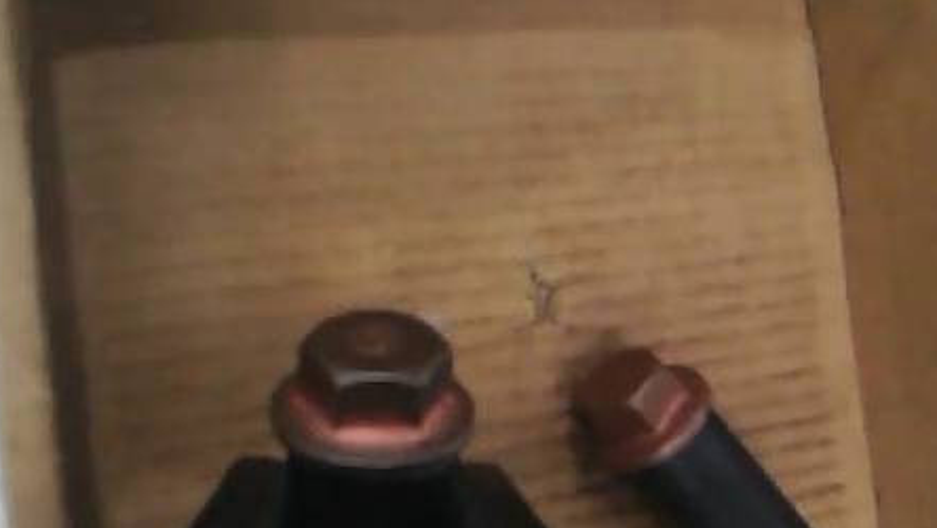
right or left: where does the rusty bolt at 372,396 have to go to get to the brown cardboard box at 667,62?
right
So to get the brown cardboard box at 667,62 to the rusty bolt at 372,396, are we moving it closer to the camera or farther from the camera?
closer
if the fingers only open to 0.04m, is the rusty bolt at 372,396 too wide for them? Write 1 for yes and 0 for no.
0
